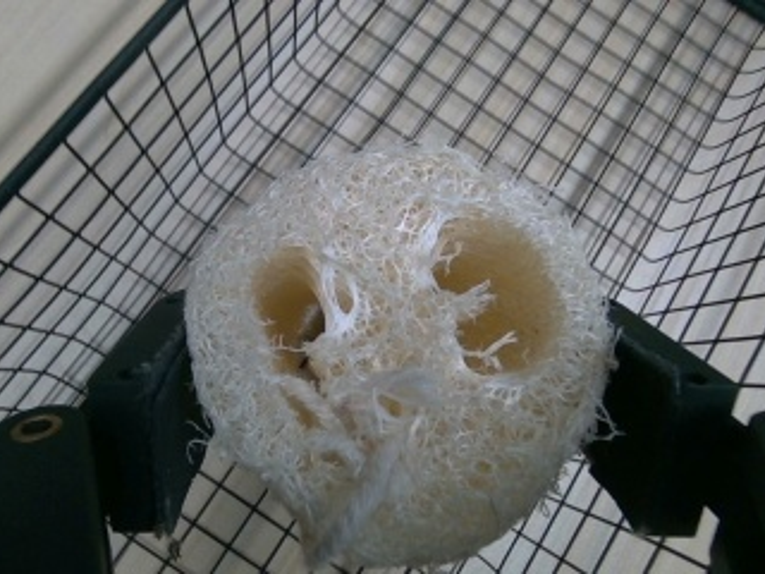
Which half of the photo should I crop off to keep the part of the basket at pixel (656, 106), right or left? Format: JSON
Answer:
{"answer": "left"}
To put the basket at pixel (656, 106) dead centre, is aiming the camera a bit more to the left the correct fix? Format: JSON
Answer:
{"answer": "no"}
